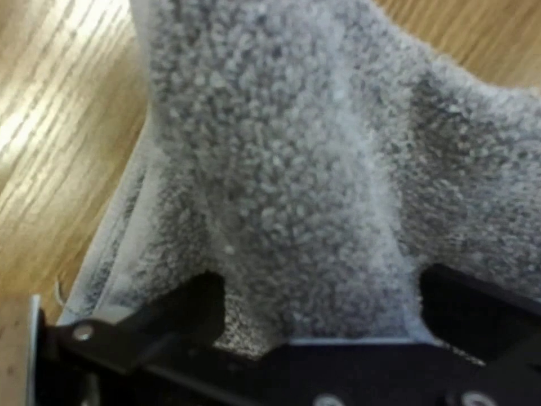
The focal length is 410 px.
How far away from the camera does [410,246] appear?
13.4 centimetres

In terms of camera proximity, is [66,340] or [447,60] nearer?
[66,340]

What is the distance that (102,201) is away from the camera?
0.122 m

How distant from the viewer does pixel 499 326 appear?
4.31 inches

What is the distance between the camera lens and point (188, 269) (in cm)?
12.5

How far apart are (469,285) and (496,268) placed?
0.025 meters

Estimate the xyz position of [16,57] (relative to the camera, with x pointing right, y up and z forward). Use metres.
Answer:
(-0.072, 0.041, 0.111)

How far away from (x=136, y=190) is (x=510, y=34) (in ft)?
0.399

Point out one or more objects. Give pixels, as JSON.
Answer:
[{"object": "towel", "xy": [286, 170]}]

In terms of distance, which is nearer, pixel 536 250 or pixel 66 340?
pixel 66 340

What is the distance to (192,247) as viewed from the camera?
12.4 cm

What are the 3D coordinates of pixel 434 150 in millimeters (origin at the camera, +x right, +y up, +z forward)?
(48, 16, 128)

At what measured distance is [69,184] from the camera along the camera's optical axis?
120 millimetres

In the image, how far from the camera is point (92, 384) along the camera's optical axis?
0.083 m

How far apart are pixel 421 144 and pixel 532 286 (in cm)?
5.7

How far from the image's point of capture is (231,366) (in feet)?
0.260
